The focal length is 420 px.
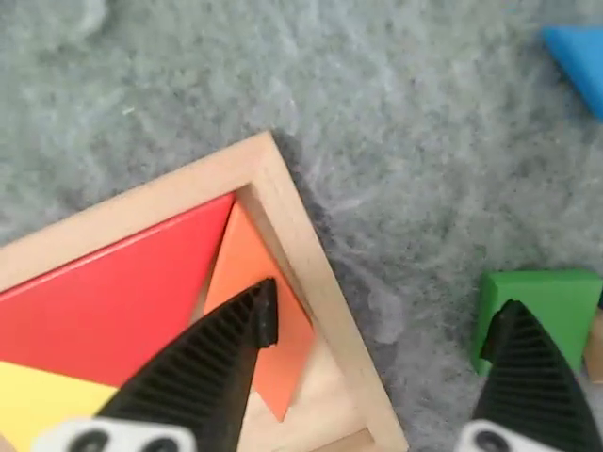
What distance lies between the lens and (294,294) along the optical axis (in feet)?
0.426

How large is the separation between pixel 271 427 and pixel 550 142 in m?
0.129

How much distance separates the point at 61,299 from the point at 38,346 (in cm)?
1.7

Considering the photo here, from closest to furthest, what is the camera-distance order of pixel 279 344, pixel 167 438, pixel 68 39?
1. pixel 167 438
2. pixel 68 39
3. pixel 279 344

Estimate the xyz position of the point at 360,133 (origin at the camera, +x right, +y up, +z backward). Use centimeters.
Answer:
(1.4, 2.6, -12.0)

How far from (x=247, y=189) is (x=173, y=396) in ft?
0.179

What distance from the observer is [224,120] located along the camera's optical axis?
115mm

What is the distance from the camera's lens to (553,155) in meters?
0.129

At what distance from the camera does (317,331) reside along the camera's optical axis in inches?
5.49

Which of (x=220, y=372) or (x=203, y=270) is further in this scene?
(x=203, y=270)

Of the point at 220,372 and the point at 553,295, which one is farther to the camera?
the point at 553,295

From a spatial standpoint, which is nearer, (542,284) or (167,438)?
(167,438)

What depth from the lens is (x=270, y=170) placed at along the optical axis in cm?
11.1

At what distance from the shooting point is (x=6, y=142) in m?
0.110

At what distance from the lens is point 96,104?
0.110m

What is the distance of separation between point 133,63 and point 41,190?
0.141 feet

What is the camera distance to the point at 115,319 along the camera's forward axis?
12.0 centimetres

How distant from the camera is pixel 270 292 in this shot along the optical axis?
12.1 centimetres

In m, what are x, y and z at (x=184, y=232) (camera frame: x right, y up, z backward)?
(-0.034, -0.002, -0.113)

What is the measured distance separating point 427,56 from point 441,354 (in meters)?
0.098

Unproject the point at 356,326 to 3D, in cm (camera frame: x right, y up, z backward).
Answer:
(1.5, -3.3, -14.1)

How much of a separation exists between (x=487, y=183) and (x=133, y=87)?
0.104 metres

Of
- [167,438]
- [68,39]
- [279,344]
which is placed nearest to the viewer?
[167,438]
